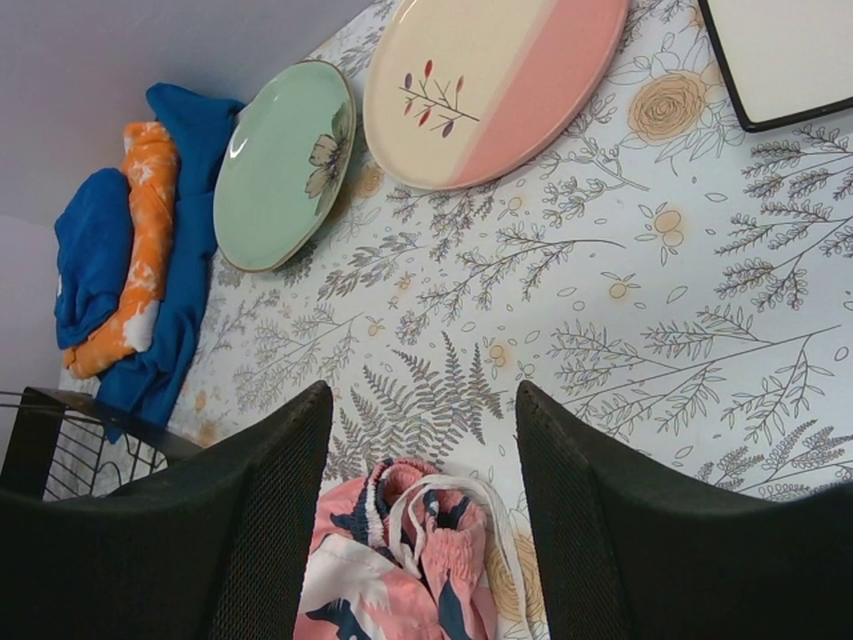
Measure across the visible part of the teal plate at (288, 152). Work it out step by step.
True size ≈ 19.5 cm
Edges: (249, 271), (319, 62)
Size in the image = sqrt((319 - 249)^2 + (271 - 62)^2) = 220 px
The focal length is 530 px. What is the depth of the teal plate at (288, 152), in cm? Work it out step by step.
Distance = focal length * true size / size in the image = 530 * 19.5 / 220 = 47.0 cm
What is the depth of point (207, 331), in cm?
52.9
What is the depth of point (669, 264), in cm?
26.1
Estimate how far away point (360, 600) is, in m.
0.277
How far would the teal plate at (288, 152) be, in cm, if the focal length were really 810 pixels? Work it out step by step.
Distance = focal length * true size / size in the image = 810 * 19.5 / 220 = 71.8 cm
